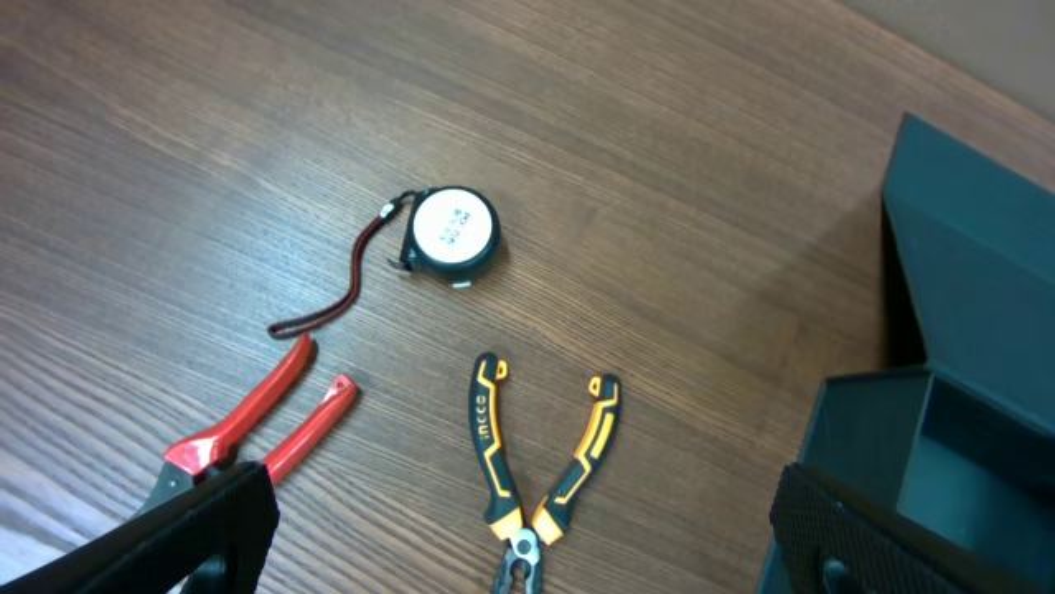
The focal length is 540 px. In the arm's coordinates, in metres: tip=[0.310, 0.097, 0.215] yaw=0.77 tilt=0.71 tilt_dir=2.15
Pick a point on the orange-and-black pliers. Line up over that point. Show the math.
Orange-and-black pliers: at (551, 520)
Where the gripper would land: (464, 446)
Gap right in the image: about 0.049 m
Gap up in the image: about -0.039 m
Image right, in the arm's axes = (cos(yaw), sin(yaw)) = (cos(0.77), sin(0.77)) = (0.718, 0.696)
Image up, in the arm's axes = (-sin(yaw), cos(yaw)) = (-0.696, 0.718)
Move = gap right * image right + gap up * image up = 0.049 * (0.718, 0.696) + (-0.039) * (-0.696, 0.718) = (0.062, 0.006) m
New position = tip + move = (0.310, 0.097) + (0.062, 0.006) = (0.372, 0.103) m
Length of the move = sqrt(0.062^2 + 0.006^2) = 0.062 m
Already lined up (within 0.02 m)? 0.062 >= 0.02, so no
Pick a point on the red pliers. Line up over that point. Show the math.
Red pliers: at (200, 454)
Where the gripper would land: (464, 446)
Gap right in the image: about -0.138 m
Gap up in the image: about -0.004 m
Image right, in the arm's axes = (cos(yaw), sin(yaw)) = (cos(0.77), sin(0.77)) = (0.718, 0.696)
Image up, in the arm's axes = (-sin(yaw), cos(yaw)) = (-0.696, 0.718)
Move = gap right * image right + gap up * image up = -0.138 * (0.718, 0.696) + (-0.004) * (-0.696, 0.718) = (-0.096, -0.099) m
New position = tip + move = (0.310, 0.097) + (-0.096, -0.099) = (0.214, -0.002) m
Length of the move = sqrt((-0.096)^2 + (-0.099)^2) = 0.138 m
Already lined up (within 0.02 m)? 0.138 >= 0.02, so no
